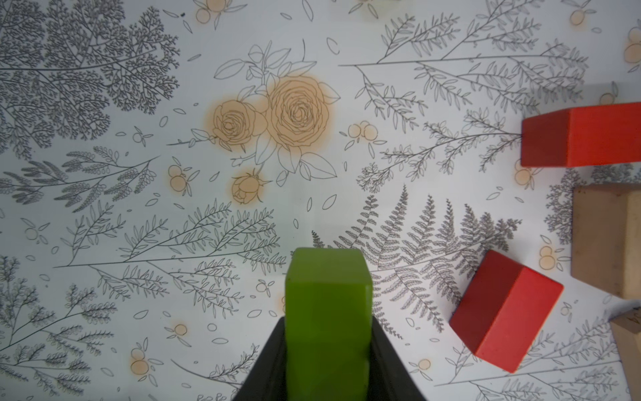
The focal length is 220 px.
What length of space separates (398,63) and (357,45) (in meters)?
0.03

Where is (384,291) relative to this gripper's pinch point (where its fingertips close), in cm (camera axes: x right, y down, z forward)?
(4.2, 1.1, 6.3)

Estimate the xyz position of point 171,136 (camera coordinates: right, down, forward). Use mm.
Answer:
(-99, -38, 146)

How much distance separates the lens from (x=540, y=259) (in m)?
0.16

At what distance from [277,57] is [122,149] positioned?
0.12 metres

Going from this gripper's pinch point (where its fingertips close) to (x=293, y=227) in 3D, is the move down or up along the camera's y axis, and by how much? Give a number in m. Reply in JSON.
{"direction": "up", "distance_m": 0.032}

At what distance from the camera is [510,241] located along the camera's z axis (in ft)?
0.51

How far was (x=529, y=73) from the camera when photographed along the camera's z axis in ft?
0.46

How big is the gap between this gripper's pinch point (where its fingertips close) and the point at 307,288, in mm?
30

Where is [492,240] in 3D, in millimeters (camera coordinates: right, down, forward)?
(116, 27, 154)

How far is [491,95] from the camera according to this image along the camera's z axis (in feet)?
0.47

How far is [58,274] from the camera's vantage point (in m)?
0.16

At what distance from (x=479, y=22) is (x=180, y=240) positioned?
23.3cm

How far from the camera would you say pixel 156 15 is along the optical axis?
138mm

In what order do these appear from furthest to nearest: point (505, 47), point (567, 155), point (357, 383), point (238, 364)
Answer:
point (238, 364)
point (505, 47)
point (567, 155)
point (357, 383)

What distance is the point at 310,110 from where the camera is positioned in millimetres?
144

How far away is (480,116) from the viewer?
145 mm

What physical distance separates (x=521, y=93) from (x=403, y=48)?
0.08 metres

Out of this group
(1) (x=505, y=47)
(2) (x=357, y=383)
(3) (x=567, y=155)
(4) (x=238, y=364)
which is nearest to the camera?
(2) (x=357, y=383)

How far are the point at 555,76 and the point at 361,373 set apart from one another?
0.645ft

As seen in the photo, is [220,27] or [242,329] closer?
[220,27]

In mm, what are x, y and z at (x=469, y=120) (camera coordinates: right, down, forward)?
(94, -47, 145)

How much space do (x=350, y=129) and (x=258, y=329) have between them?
0.479 ft

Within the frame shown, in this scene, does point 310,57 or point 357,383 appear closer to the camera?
point 357,383

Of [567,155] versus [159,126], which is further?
[159,126]

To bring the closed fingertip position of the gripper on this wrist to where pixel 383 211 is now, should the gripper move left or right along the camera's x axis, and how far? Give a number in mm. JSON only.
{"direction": "right", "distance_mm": 40}

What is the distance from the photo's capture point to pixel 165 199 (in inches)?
5.94
